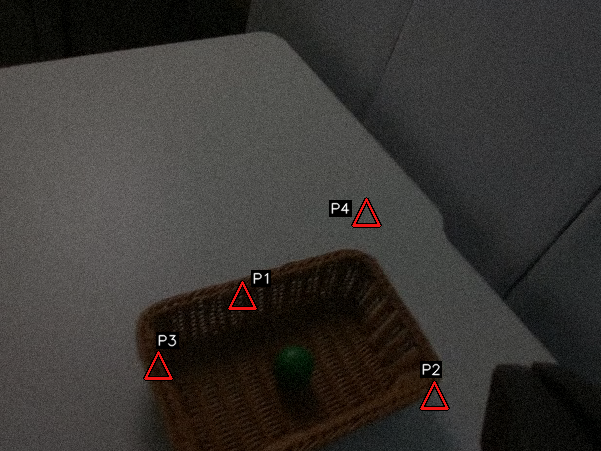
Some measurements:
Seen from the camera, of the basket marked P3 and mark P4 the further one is mark P4.
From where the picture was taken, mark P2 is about seventy centimetres away.
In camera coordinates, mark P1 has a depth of sixty-six centimetres.
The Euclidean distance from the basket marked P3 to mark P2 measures thirty-three centimetres.
